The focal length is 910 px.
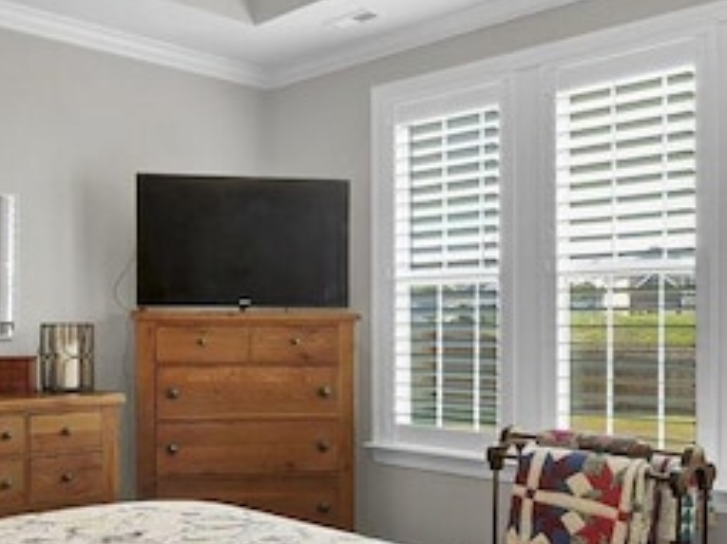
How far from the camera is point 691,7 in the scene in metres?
3.80

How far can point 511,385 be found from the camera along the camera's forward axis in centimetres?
426

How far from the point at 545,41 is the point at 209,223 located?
1.75 metres

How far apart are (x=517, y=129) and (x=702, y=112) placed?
2.80 feet

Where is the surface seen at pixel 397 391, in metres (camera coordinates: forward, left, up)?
(4.77, -0.17, -0.63)

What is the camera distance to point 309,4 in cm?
431

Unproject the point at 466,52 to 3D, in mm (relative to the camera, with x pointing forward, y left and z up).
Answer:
(4535, -482, 1043)

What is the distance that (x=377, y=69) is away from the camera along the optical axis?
4.91 metres

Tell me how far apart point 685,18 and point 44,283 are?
307 cm

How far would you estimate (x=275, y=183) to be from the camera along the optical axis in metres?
4.52

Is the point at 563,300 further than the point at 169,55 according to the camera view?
No

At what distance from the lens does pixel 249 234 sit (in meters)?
4.45

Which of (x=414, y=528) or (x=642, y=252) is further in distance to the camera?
(x=414, y=528)

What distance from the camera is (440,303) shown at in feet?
15.1

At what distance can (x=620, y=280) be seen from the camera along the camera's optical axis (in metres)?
3.95

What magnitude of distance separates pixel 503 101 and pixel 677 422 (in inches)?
65.4

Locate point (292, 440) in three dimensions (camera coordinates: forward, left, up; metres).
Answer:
(4.23, 0.34, -0.79)

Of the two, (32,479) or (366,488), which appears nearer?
(32,479)

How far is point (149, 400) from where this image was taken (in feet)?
13.5

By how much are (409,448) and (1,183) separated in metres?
2.37

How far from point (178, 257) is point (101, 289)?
0.54 meters
